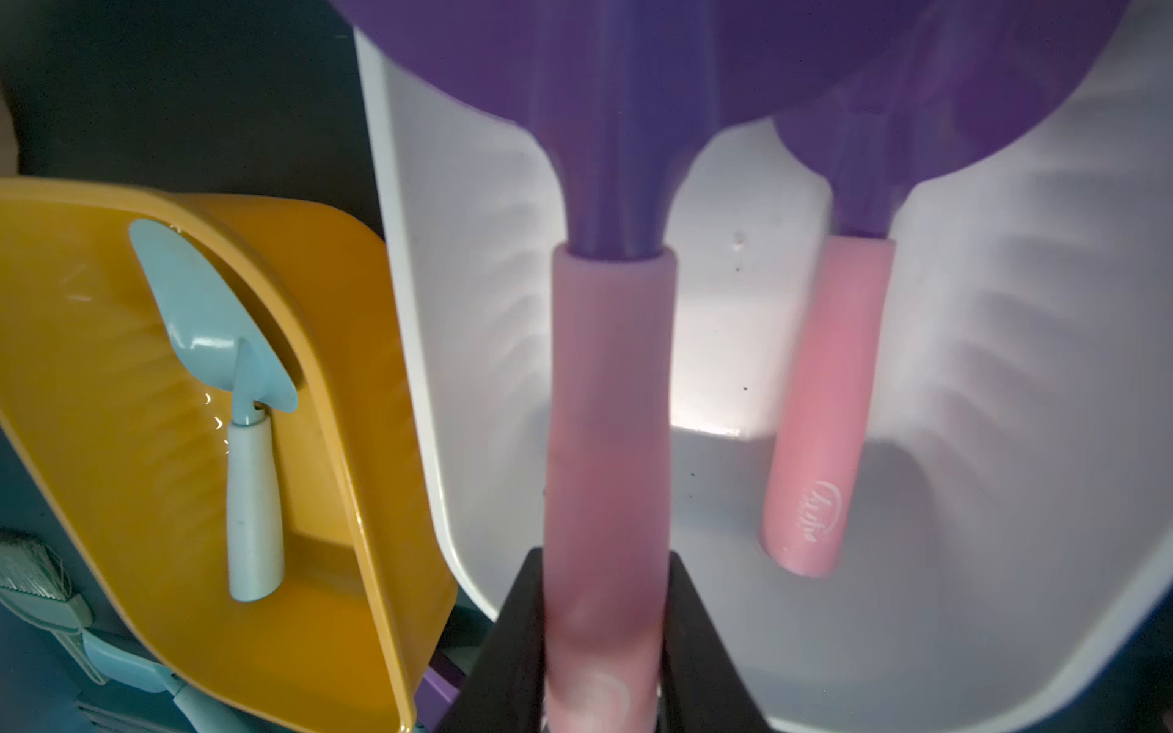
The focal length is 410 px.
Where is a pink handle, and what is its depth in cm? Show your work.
Pixel: (828, 395)
Edges: (792, 571), (862, 238)
Span in pixels = sqrt((862 - 792)**2 + (571 - 238)**2) = 340 px
Physical span ~ 10.1 cm
Distance = focal length * physical span / span in pixels = 410 * 10.1 / 340 = 12.2 cm
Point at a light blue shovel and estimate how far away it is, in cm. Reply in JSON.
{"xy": [222, 347], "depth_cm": 19.7}
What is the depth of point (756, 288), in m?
0.137
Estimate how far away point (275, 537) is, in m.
0.231
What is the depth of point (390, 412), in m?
0.137
